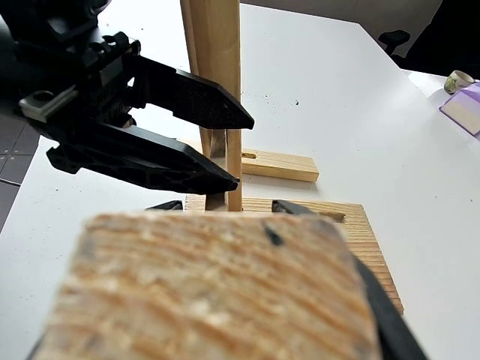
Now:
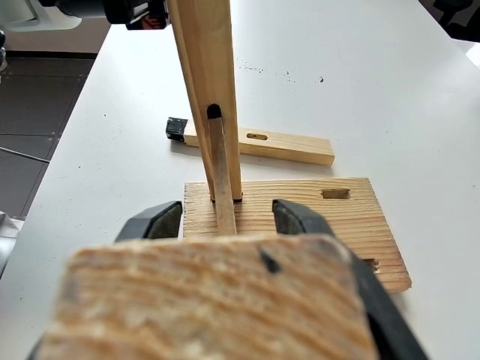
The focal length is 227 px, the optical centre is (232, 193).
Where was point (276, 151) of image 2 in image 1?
[265, 169]
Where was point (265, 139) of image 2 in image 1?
[254, 157]
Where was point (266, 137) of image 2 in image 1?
[255, 156]
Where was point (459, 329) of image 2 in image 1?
[444, 329]
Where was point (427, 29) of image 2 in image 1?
[379, 61]
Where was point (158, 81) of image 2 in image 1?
hidden
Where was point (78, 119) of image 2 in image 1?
hidden
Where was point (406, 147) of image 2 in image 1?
[376, 164]
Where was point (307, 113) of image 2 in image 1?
[288, 133]
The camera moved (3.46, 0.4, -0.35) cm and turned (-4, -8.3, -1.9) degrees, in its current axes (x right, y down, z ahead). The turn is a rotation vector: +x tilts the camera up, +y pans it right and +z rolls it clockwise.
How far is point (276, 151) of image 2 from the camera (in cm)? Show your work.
Match in image 1: (265, 169)
Lens distortion: small
With the camera's turn undone = (265, 169) rotated by (4, 8.3, 1.9) degrees = (301, 153)
Parallax in x = 301 − 276 = 25 px
Pixels from centre = 301 − 232 = 69 px
Depth = (focal length × move right − pixels from centre × move ahead) ÷ parallax = (227 × 3.46 − 69 × (-0.35)) ÷ 25 = (785.42 − (-24.15)) ÷ 25 = 809.57 ÷ 25 = 32.4 cm
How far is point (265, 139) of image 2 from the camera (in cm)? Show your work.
Match in image 1: (254, 157)
Lens distortion: small
With the camera's turn undone = (254, 157) rotated by (4, 8.3, 1.9) degrees = (290, 141)
Parallax in x = 290 − 265 = 25 px
Pixels from centre = 290 − 232 = 58 px
Depth = (focal length × move right − pixels from centre × move ahead) ÷ parallax = (227 × 3.46 − 58 × (-0.35)) ÷ 25 = (785.42 − (-20.3)) ÷ 25 = 805.72 ÷ 25 = 32.2 cm
